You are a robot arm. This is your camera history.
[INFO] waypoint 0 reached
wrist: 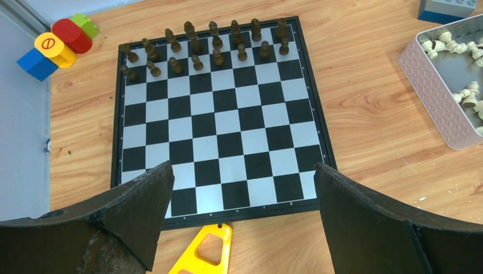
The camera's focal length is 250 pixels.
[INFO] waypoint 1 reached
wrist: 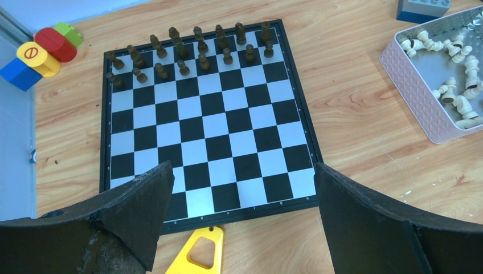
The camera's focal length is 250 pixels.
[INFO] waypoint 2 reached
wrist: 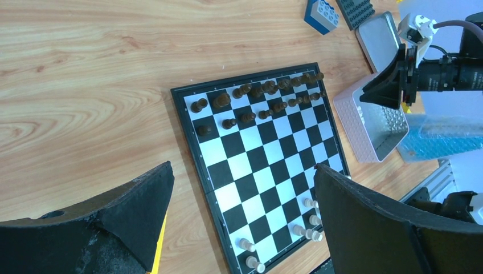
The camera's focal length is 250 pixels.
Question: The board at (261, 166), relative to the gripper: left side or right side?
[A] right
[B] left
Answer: A

